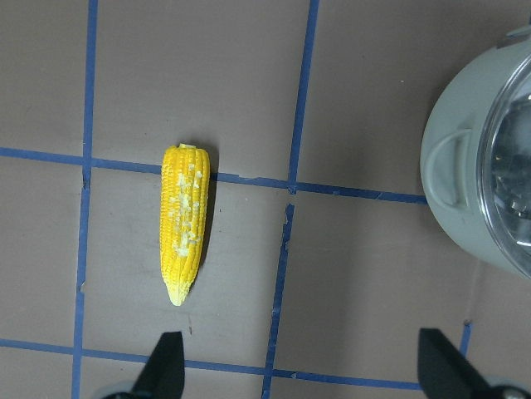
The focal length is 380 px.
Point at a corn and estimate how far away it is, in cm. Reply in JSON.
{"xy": [185, 174], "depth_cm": 40.1}
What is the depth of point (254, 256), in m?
0.463
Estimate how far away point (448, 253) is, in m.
0.463
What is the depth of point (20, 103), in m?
0.434
